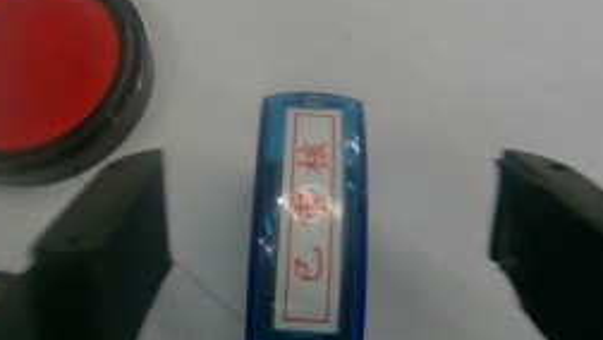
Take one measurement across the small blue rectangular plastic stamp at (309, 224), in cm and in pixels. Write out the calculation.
Real size ≈ 1.9 cm
Edges: (251, 221), (366, 227)
Size in pixels = √((366 - 251)² + (227 - 221)²) = 115 px
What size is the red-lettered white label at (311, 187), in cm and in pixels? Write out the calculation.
Real size ≈ 3.7 cm
Edges: (306, 328), (315, 111)
Size in pixels = √((315 - 306)² + (328 - 111)²) = 217 px
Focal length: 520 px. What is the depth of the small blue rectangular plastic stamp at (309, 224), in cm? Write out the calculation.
Depth = focal length · real size / size in pixels = 520 · 1.9 / 115 = 8.6 cm
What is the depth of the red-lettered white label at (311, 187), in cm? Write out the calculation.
Depth = focal length · real size / size in pixels = 520 · 3.7 / 217 = 8.9 cm
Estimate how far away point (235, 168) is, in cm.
14.9
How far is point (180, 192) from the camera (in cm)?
14.7
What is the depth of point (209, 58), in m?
0.16
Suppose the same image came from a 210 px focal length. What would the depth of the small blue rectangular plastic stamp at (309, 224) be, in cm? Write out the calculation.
Depth = focal length · real size / size in pixels = 210 · 1.9 / 115 = 3.5 cm
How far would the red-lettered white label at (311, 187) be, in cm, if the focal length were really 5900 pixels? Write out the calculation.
Depth = focal length · real size / size in pixels = 5900 · 3.7 / 217 = 100.6 cm
